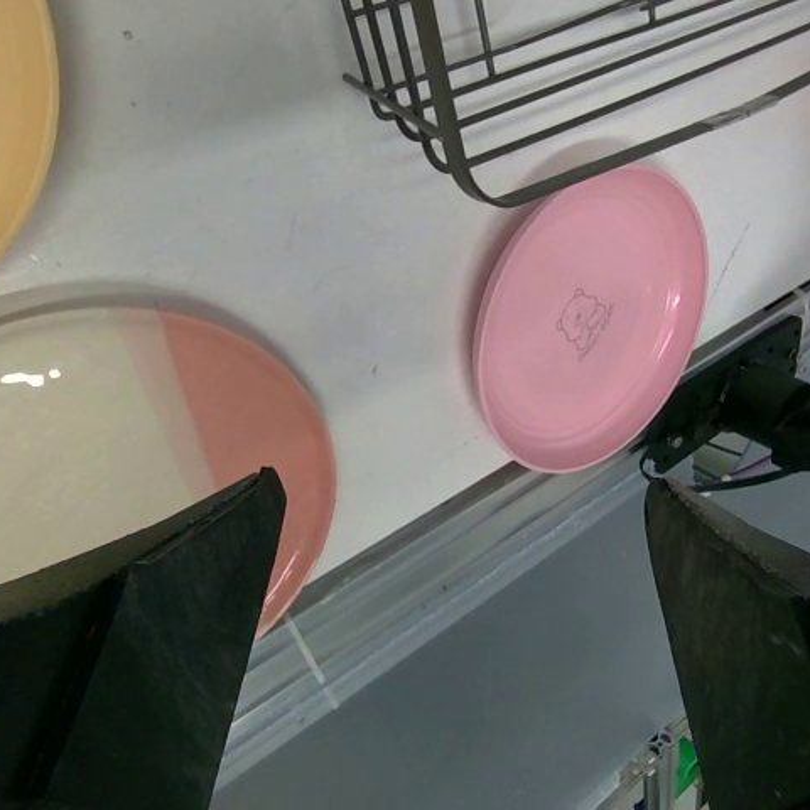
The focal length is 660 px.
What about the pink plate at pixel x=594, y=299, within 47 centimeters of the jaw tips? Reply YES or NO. YES.
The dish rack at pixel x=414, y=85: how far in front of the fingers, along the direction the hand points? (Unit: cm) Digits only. 21.9
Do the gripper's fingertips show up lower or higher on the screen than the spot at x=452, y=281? Lower.
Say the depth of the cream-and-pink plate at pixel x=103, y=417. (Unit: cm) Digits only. 27.6
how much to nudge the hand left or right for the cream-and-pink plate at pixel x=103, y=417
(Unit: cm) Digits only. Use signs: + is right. -15.8
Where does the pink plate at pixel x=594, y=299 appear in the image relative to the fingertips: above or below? Above.
